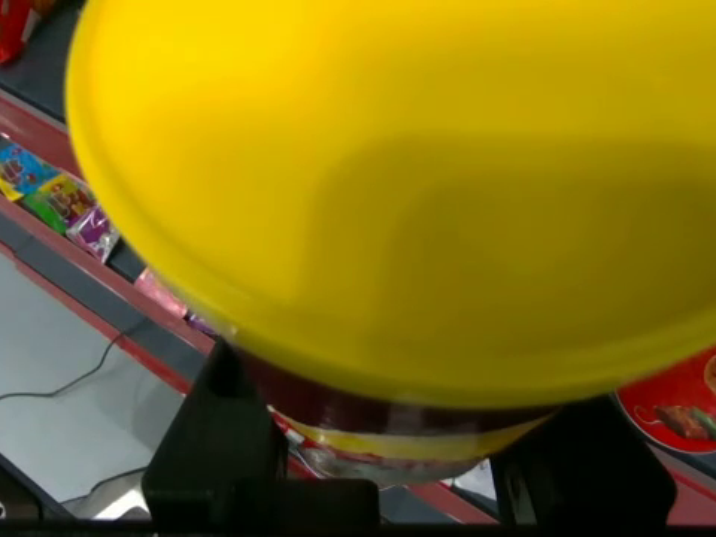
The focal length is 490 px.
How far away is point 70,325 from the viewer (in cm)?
125.2

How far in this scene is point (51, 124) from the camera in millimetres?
389

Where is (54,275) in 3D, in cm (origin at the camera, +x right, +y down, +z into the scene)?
(-77.9, 1.8, 123.5)

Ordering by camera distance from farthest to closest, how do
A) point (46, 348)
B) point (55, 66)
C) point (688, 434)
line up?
point (46, 348), point (55, 66), point (688, 434)

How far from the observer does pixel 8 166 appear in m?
0.877

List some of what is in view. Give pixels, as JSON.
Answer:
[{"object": "yellow lid", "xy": [443, 178]}]

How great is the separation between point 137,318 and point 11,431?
41.5 centimetres

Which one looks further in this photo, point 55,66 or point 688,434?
point 55,66

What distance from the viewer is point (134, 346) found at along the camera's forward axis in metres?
1.144

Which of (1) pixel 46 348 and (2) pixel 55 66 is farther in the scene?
(1) pixel 46 348

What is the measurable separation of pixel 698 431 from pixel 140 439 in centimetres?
116.7

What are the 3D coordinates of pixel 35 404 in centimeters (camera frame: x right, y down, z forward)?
(-79.8, 33.8, 118.6)

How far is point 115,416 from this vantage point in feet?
3.804

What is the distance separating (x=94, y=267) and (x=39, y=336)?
0.590 meters

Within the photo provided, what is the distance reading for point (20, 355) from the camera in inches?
48.54

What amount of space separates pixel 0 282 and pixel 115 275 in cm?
77.4

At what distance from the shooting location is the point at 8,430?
1165 millimetres

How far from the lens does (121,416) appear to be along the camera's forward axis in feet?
3.800
